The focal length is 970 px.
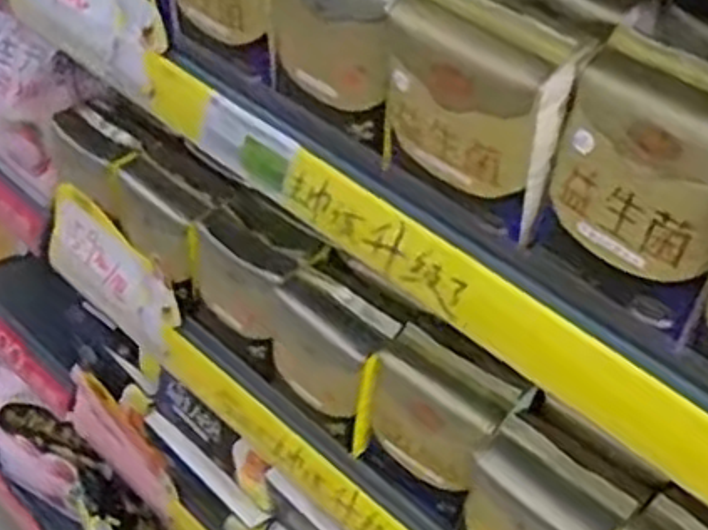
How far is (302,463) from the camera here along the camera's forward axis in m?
0.73

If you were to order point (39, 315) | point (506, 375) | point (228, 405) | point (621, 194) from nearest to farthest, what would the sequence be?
point (621, 194) < point (506, 375) < point (228, 405) < point (39, 315)

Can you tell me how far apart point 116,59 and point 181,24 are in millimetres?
70

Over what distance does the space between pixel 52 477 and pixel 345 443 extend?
585 millimetres

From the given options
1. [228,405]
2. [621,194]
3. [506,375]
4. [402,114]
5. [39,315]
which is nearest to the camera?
[621,194]

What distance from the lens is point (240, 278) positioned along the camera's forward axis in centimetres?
70.3

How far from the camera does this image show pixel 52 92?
81.5 centimetres

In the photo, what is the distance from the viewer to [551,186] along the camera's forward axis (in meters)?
0.48

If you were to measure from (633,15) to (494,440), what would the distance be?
25.5 centimetres

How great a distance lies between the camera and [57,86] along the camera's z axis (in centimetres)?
81.6

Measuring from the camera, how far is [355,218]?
0.57 metres

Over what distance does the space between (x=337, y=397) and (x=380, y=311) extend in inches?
3.24

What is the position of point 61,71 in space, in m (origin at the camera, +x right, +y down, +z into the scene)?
(-0.244, -0.161, 0.806)

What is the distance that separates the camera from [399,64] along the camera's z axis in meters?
0.48

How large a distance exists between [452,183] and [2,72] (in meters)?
0.46

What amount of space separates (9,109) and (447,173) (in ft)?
1.55

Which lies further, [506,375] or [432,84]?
[506,375]

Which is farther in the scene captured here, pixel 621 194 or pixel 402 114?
pixel 402 114

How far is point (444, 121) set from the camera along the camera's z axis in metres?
0.48

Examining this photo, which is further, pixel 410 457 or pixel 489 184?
pixel 410 457

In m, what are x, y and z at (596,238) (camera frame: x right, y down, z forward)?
(0.109, -0.011, 0.461)

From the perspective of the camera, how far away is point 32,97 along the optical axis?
0.81m

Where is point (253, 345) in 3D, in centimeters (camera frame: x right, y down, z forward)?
(-7.7, 6.1, 73.7)
